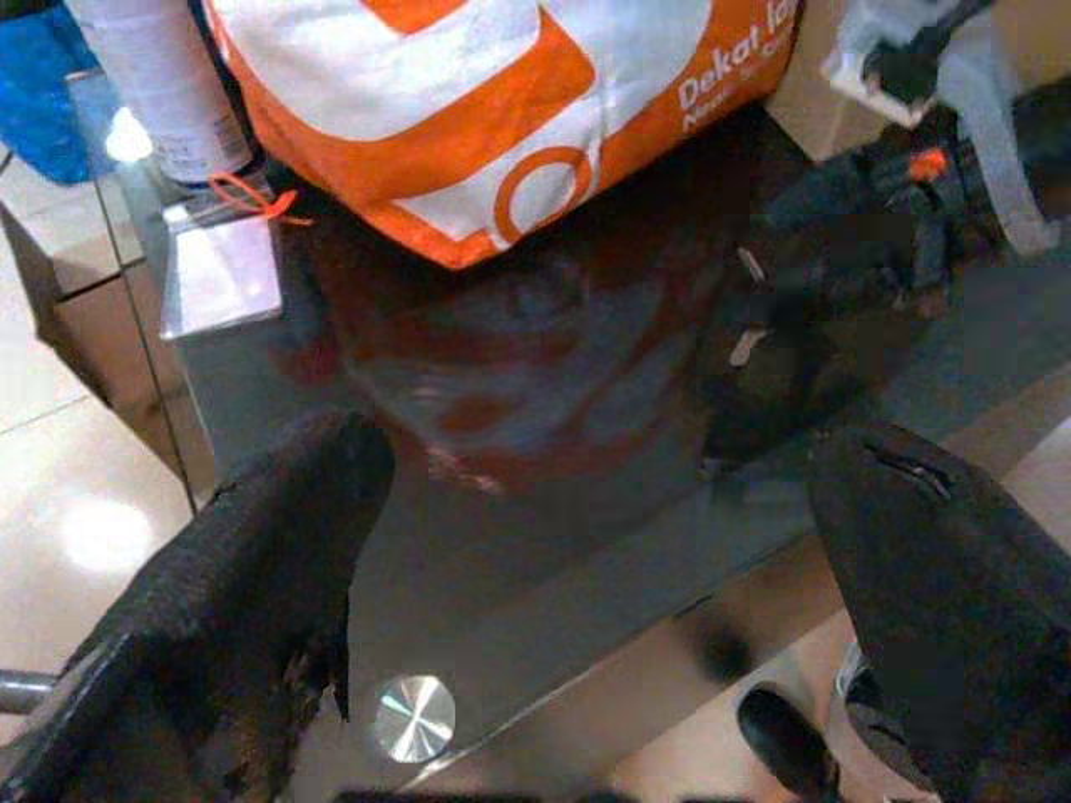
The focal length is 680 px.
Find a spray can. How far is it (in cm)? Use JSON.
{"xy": [146, 42], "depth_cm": 35.1}
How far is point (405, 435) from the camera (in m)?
0.329
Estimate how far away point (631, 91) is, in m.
0.338
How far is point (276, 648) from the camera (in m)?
0.068
